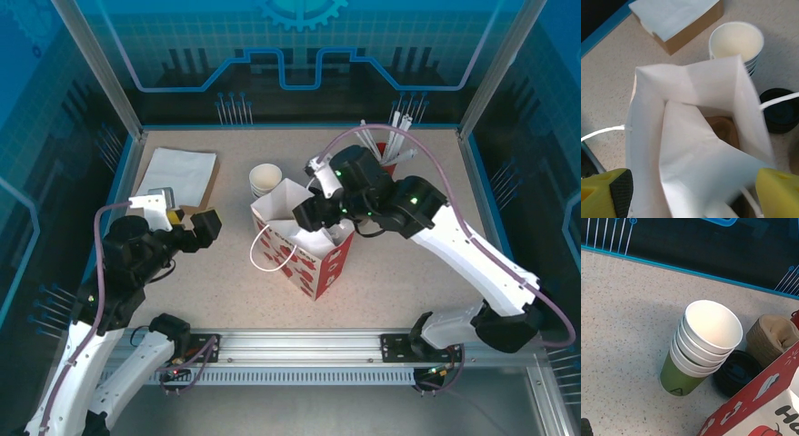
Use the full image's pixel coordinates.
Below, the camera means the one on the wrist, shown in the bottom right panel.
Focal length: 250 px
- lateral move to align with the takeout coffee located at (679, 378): left: 5.3 centimeters
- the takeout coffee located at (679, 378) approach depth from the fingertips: 25.3 centimeters
